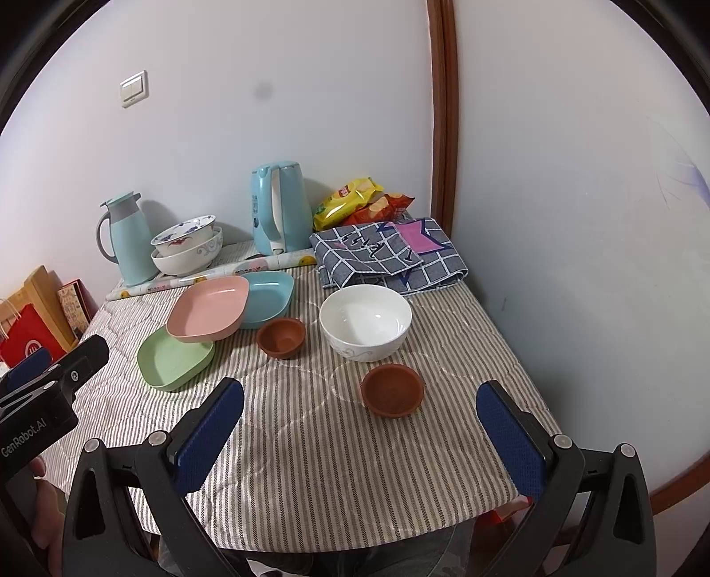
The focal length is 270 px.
<question>Using the pink plate near (208, 311) as the anchor, say whether the brown bowl near (393, 389) is right or left of it in the image. Format: JSON</question>
<answer>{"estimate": "right"}</answer>
<question>Tell me if the blue plate near (270, 287) is up or down from the brown bowl near (393, 389) in this photo. Format: JSON</question>
<answer>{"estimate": "up"}</answer>
<question>To reach the white bowl near (366, 321), does the pink plate near (208, 311) need to go left or right, judging by the image? Format: JSON</question>
<answer>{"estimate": "right"}</answer>
<question>Do you think the brown bowl near (393, 389) is too wide for the gripper fingers if they open to 10 cm? Format: JSON</question>
<answer>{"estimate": false}</answer>
<question>Which horizontal direction does the blue plate near (270, 287) take toward the brown bowl near (393, 389) in this image, right or left? Format: JSON</question>
<answer>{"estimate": "right"}</answer>
<question>If the brown bowl near (393, 389) stays put, does the blue plate near (270, 287) need a nudge closer to the camera or farther from the camera to meet it? Format: JSON</question>
<answer>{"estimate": "closer"}</answer>
